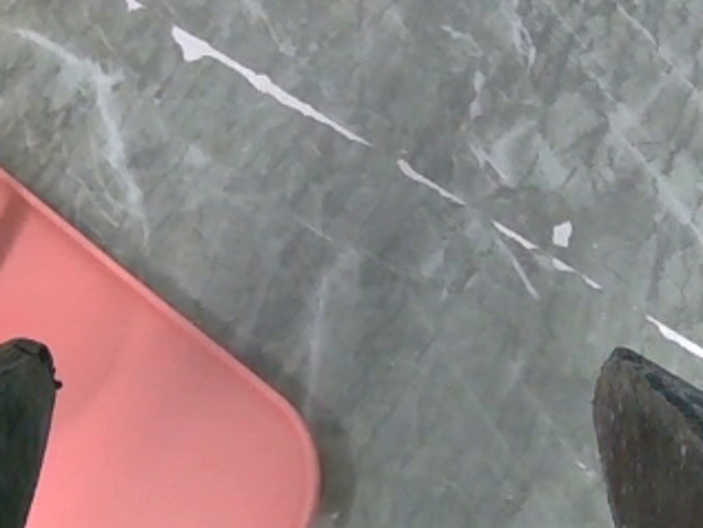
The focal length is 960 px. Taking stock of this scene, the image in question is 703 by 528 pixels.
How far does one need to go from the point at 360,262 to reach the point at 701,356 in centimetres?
11.2

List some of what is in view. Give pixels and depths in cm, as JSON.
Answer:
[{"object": "pink tray", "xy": [154, 511], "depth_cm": 30.4}]

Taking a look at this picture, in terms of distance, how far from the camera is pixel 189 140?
0.357m

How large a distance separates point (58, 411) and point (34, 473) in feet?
0.625

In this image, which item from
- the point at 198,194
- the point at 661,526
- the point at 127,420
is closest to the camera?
the point at 661,526

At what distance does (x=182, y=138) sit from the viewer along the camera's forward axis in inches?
14.09

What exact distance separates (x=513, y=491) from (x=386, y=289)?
76mm

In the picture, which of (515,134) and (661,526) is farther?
(515,134)

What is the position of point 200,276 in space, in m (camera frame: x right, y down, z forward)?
(-0.052, 0.004, 0.334)

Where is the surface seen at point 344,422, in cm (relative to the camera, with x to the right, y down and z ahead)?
(-0.2, 5.0, 30.3)

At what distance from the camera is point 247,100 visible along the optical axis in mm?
357

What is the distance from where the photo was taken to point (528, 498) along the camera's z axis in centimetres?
28.2

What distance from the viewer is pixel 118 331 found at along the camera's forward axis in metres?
0.330

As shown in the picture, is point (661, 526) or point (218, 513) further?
point (218, 513)

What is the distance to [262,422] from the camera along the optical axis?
1.002 ft

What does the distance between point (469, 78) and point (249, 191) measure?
0.088 metres

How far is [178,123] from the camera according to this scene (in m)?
0.360

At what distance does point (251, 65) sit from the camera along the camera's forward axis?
362 mm
